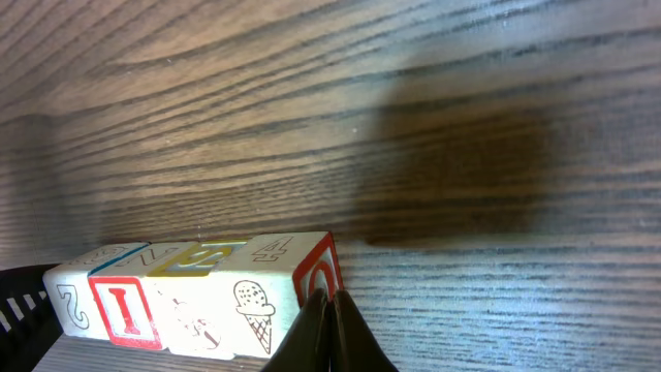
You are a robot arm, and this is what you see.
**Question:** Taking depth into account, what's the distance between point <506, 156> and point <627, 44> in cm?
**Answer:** It's about 3.5 centimetres.

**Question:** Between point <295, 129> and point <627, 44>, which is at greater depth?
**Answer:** Looks like point <295, 129>.

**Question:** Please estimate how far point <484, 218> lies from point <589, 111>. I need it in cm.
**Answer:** ~3.7 centimetres

